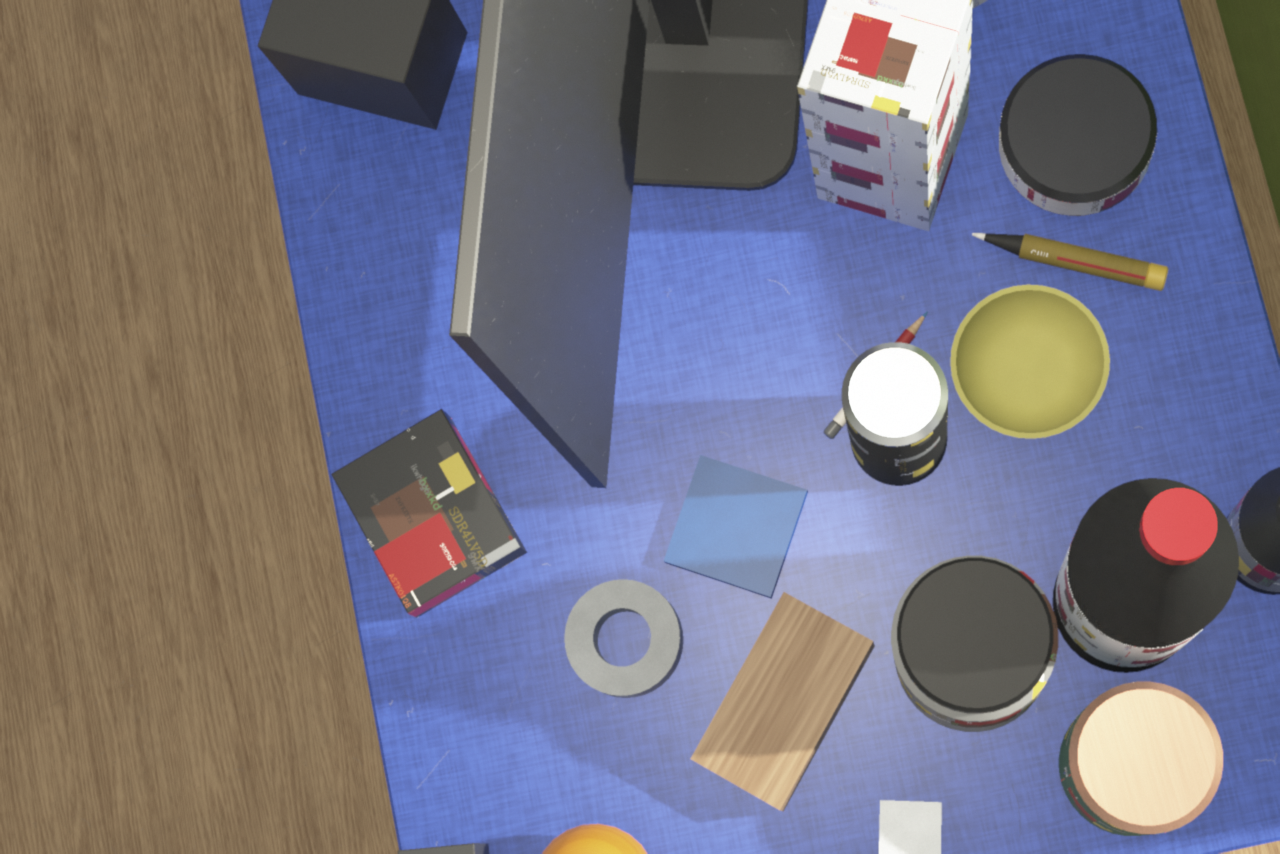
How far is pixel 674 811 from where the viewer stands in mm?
1265

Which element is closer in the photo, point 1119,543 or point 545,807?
point 1119,543

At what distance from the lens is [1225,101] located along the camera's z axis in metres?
2.242

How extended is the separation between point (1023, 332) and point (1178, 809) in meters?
0.290

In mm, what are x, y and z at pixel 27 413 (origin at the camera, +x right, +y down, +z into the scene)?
(-616, -14, 2339)

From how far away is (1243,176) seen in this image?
7.306ft

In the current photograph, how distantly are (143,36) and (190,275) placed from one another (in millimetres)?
263

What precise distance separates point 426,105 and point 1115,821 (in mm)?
549

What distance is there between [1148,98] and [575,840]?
0.507 meters

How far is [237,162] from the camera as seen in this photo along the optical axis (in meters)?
2.359

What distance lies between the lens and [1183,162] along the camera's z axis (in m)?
1.295

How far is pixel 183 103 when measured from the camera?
2.378m

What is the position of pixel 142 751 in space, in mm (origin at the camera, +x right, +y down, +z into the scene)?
(-484, 316, 2261)

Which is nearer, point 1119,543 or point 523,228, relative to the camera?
point 523,228

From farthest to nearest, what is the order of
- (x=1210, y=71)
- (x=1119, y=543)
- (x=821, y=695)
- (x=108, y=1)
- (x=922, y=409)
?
(x=108, y=1), (x=1210, y=71), (x=821, y=695), (x=922, y=409), (x=1119, y=543)

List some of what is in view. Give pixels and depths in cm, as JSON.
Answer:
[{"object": "bottle", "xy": [1144, 574], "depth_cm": 102.3}, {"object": "tile", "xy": [736, 526], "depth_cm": 128.1}]

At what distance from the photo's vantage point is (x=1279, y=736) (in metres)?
1.232

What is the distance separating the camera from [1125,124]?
126.7cm
